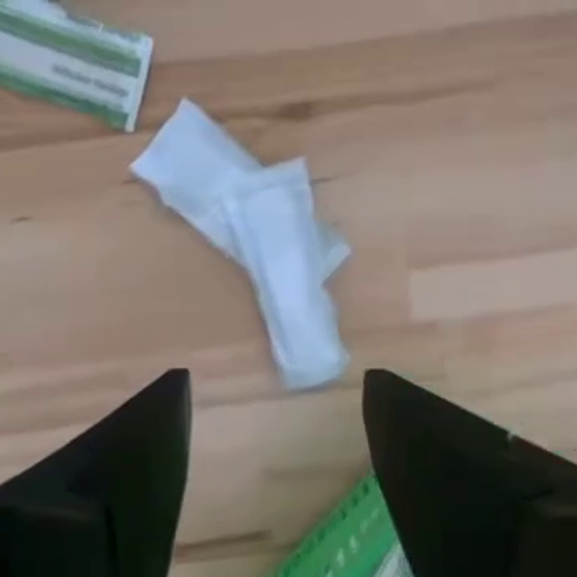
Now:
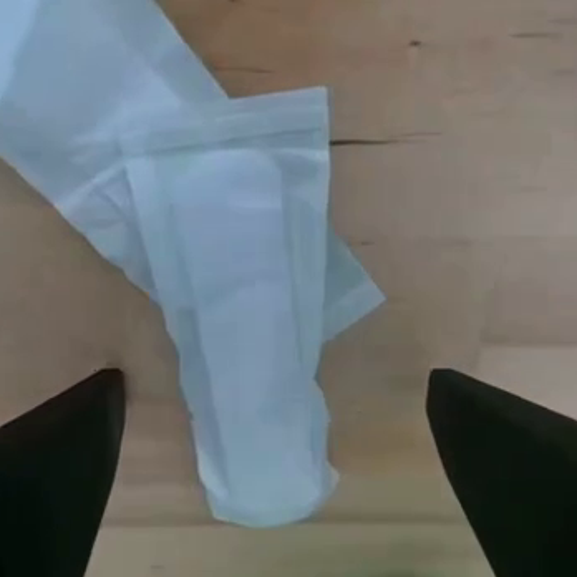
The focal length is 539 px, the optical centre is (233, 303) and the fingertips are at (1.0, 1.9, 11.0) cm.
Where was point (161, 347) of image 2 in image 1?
[247, 287]
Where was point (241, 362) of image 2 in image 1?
[286, 279]
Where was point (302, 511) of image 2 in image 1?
[333, 370]
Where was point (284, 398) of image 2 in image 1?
[311, 301]
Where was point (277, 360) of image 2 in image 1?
[303, 276]
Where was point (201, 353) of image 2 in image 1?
[269, 283]
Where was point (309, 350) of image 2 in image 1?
[319, 276]
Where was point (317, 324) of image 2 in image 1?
[322, 265]
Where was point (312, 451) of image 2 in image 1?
[330, 330]
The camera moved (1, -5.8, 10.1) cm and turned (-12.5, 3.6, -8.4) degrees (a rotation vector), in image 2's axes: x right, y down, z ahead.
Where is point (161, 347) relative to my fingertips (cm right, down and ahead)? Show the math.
Match in image 1: (247, 287)
Lens distortion: small
Without the rotation = (247, 287) rotated by (12.5, -3.6, 8.4) degrees = (224, 167)
Parallax in y = 167 − 347 = -180 px
Pixels from centre = 167 − 303 = -136 px
Depth = (focal length × move down − pixels from centre × move ahead) / parallax = (539 × (-5.8) − (-136) × 10.1) / (-180) = (-3126.2 − (-1373.6)) / (-180) = -1752.6 / (-180) = 9.7 cm
Right of the camera = (x − centre x) × depth / focal length = (161 − 233) × 9.7 / 539 = -1.3 cm
Down from the camera = (y − centre y) × depth / focal length = (347 − 303) × 9.7 / 539 = 0.8 cm
Offset = (right, down, depth) − fingertips = (-1.3, 0.8, 9.7) − (1.0, 1.9, 11.0) = (-2.3, -1.1, -1.3) cm
Between the fingers? maybe
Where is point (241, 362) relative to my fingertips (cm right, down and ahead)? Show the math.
Match in image 1: (286, 279)
Lens distortion: small
Without the rotation = (286, 279) rotated by (12.5, -3.6, 8.4) degrees = (265, 165)
Parallax in y = 165 − 362 = -197 px
Pixels from centre = 165 − 303 = -138 px
Depth = (focal length × move down − pixels from centre × move ahead) / parallax = (539 × (-5.8) − (-138) × 10.1) / (-197) = (-3126.2 − (-1393.8)) / (-197) = -1732.4 / (-197) = 8.8 cm
Right of the camera = (x − centre x) × depth / focal length = (241 − 233) × 8.8 / 539 = 0.1 cm
Down from the camera = (y − centre y) × depth / focal length = (362 − 303) × 8.8 / 539 = 1.0 cm
Offset = (right, down, depth) − fingertips = (0.1, 1.0, 8.8) − (1.0, 1.9, 11.0) = (-0.9, -0.9, -2.2) cm
Between the fingers? maybe
